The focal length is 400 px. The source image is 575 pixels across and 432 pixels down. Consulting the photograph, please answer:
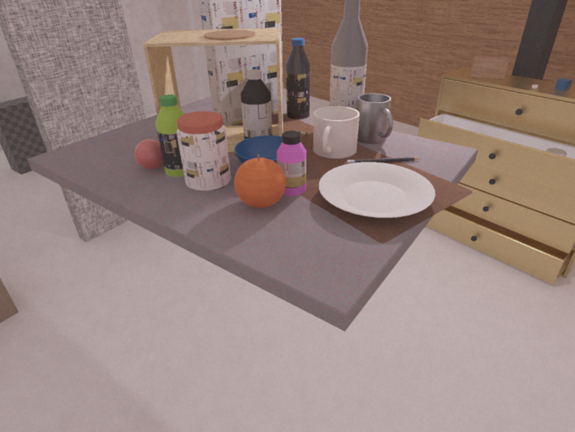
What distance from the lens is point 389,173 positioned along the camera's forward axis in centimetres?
71.7

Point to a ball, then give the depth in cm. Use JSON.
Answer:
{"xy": [149, 154], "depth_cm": 74.5}

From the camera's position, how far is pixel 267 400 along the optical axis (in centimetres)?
134.3

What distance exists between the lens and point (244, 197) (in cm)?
62.1

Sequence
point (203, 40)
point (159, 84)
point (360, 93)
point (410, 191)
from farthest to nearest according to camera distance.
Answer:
point (360, 93) > point (159, 84) > point (203, 40) > point (410, 191)

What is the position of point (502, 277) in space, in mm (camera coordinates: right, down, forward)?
(988, 283, 1830)

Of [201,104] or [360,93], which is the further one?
[201,104]

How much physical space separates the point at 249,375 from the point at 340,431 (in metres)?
0.367

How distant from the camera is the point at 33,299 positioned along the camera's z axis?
1.773m

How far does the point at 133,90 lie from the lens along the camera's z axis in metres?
2.069

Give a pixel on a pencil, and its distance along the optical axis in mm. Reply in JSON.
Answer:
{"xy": [384, 160], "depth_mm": 781}

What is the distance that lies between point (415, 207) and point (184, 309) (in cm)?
132.8

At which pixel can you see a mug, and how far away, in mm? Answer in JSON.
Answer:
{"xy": [374, 118], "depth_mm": 833}

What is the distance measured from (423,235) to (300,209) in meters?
1.633

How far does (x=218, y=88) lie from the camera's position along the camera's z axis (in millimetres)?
921

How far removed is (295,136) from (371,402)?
105.5 centimetres

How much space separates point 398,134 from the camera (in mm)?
909

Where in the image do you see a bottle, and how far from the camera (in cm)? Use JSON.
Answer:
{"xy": [169, 135], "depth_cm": 70.6}

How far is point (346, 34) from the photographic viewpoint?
2.639ft

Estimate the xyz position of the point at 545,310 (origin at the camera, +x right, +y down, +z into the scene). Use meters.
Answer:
(1.073, 0.394, 1.656)

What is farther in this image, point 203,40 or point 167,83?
point 167,83
